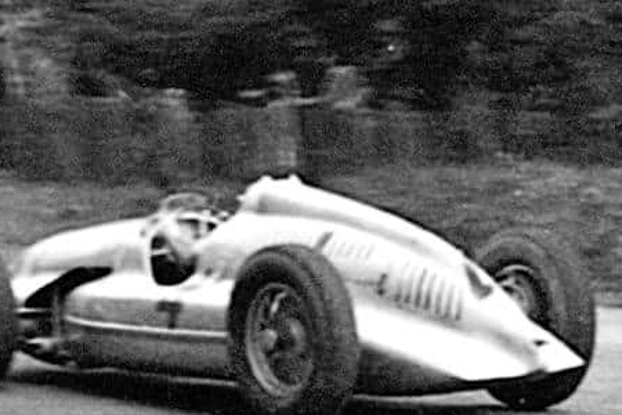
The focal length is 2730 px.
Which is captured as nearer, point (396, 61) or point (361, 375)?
point (361, 375)

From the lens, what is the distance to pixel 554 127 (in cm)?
2334

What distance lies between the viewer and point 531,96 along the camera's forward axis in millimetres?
23279

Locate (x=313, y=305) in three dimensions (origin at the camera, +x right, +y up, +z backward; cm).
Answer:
(1, -35, -979)

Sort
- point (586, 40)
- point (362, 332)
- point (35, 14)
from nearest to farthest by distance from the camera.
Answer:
point (362, 332) < point (586, 40) < point (35, 14)

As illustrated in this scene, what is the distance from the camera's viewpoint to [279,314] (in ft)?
33.3

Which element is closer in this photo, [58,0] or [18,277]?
[18,277]

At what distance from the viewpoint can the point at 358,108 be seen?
76.6 feet

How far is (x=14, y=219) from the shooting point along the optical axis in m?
19.8

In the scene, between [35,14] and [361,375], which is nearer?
[361,375]

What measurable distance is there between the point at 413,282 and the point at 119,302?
1.42m

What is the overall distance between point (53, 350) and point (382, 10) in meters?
11.2

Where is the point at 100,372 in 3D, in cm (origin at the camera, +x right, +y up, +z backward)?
(-93, -73, -1207)

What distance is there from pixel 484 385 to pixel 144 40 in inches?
512

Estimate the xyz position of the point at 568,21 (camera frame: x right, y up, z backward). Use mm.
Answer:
(1980, 1428, -21154)

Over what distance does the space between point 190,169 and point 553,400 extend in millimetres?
12111

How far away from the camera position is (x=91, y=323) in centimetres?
1122

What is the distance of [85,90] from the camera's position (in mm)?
24620

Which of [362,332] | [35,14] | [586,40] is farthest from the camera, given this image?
[35,14]

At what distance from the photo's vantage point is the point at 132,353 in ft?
36.1

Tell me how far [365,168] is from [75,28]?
3.47m

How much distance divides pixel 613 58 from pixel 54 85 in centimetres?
566

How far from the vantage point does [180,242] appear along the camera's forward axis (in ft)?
36.6
